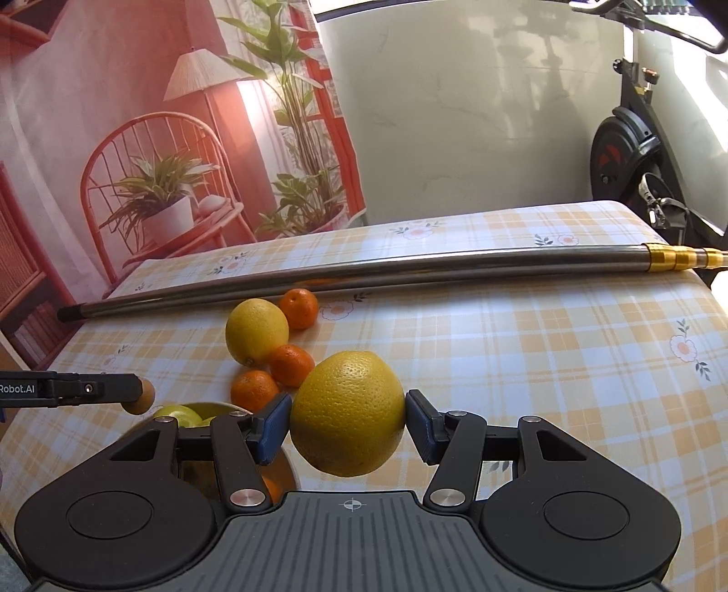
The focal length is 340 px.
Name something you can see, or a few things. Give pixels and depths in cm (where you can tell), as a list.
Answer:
- long steel pole (364, 273): 33.1 cm
- large yellow grapefruit (348, 412): 11.8 cm
- bowl (214, 406)

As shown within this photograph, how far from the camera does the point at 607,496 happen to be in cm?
4.7

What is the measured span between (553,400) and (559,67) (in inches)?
54.65

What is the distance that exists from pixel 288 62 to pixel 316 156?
1.132ft

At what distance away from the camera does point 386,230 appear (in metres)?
0.45

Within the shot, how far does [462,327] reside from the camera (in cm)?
27.0

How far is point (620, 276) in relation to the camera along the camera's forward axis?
0.842 ft

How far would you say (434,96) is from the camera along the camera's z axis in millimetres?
1061

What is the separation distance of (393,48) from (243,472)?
1.39 meters

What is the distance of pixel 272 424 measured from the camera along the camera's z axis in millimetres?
105

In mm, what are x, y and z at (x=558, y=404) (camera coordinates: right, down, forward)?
(139, 56, 191)

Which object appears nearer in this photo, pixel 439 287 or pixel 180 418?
pixel 180 418

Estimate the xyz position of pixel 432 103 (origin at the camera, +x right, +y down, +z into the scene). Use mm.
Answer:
(315, -824, 1080)

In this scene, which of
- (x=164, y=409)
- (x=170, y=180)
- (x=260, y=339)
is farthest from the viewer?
(x=170, y=180)

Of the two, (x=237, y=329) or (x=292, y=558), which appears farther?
(x=237, y=329)

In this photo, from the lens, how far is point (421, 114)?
1.12 meters

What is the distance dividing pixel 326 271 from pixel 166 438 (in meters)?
0.28

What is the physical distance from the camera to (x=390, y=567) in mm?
42
